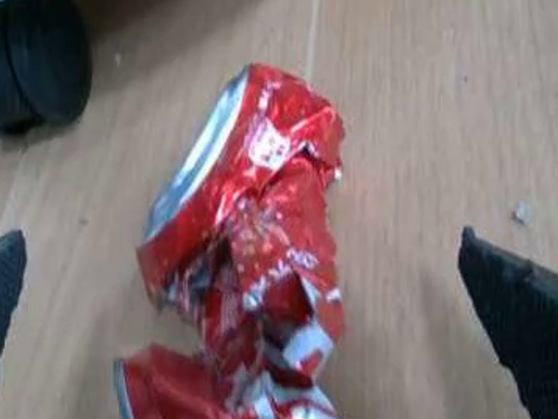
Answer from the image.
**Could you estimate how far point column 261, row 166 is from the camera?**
15.1cm

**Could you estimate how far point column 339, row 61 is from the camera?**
21.3cm

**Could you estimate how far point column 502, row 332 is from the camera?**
11.2cm

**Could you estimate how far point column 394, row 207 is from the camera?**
18.0cm

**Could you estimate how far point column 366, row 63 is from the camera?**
20.9cm

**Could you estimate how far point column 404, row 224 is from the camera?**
17.7cm

